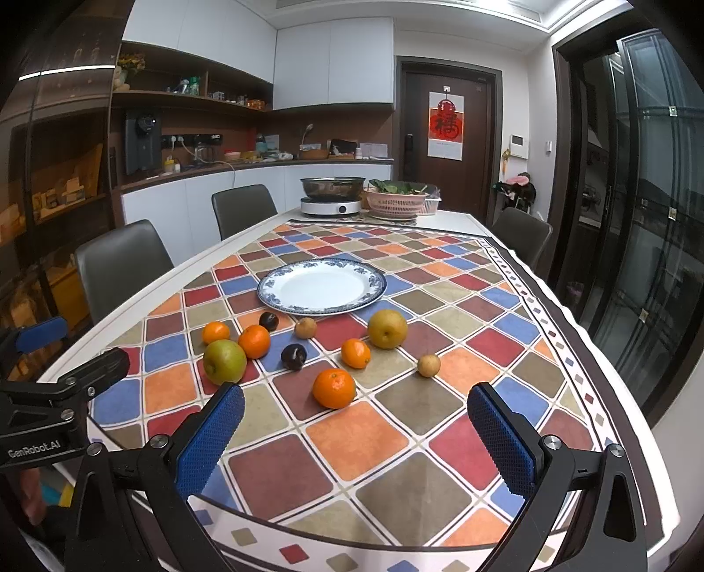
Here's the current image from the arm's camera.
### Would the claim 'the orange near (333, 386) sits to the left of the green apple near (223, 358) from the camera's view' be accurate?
No

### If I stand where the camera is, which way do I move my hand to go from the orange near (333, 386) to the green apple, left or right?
Left

